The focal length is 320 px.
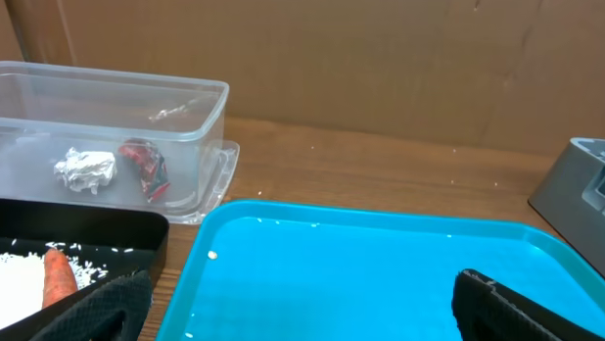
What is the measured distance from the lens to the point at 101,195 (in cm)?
34.9

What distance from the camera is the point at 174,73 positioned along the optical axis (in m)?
0.59

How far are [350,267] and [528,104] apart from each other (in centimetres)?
49.4

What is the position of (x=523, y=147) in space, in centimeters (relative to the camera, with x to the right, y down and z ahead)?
(43.1, -4.5, 61.4)

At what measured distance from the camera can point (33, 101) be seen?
0.45m

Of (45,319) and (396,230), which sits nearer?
(45,319)

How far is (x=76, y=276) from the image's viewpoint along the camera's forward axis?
0.27 metres

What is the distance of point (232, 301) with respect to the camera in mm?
268

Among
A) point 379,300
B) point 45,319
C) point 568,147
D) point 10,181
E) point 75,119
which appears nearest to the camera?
point 45,319

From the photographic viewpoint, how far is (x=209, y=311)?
258 millimetres

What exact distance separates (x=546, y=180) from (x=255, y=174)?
1.322 ft

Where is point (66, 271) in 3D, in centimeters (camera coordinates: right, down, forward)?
(-19.0, 8.1, 25.3)

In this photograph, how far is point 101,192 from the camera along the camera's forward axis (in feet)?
1.15

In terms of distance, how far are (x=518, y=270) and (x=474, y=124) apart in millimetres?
337

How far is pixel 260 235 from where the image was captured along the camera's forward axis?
339 millimetres

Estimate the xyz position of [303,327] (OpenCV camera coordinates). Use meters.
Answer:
(0.001, 0.127, 0.256)

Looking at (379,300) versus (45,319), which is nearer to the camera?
(45,319)

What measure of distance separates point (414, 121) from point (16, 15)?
0.74 m

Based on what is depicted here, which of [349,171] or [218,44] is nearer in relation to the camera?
[349,171]

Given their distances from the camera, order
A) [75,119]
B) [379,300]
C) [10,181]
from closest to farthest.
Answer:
1. [379,300]
2. [10,181]
3. [75,119]

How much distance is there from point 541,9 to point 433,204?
1.207ft

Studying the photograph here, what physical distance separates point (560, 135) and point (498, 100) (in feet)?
0.50

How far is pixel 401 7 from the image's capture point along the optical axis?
50.6 centimetres
